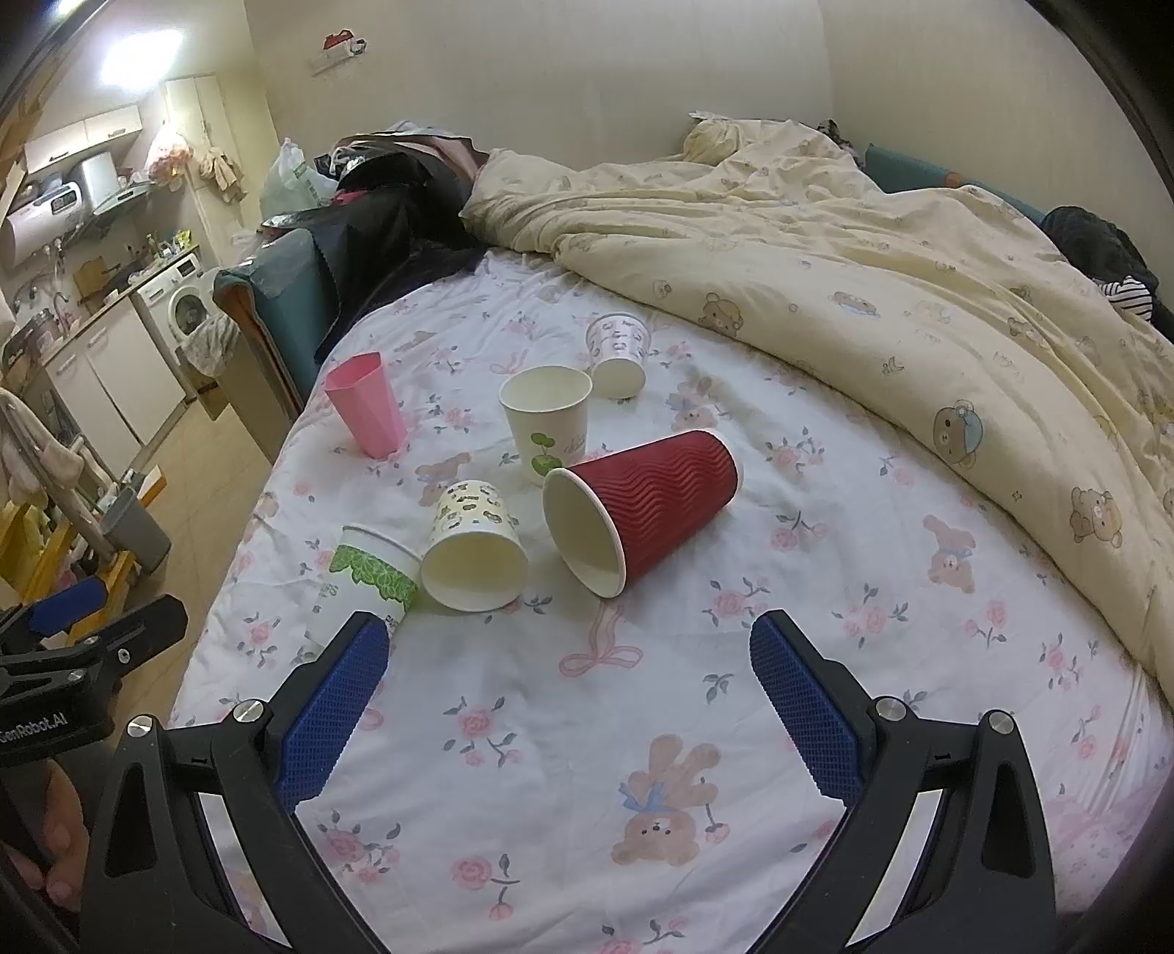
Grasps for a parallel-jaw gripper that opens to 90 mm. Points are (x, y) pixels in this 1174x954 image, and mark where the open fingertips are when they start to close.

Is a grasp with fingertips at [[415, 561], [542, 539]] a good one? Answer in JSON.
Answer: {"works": true}

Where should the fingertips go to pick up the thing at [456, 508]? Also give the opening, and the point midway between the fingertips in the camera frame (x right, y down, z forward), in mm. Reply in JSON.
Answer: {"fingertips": [[420, 552], [524, 515]], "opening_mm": 76, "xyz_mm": [-65, 31, 300]}

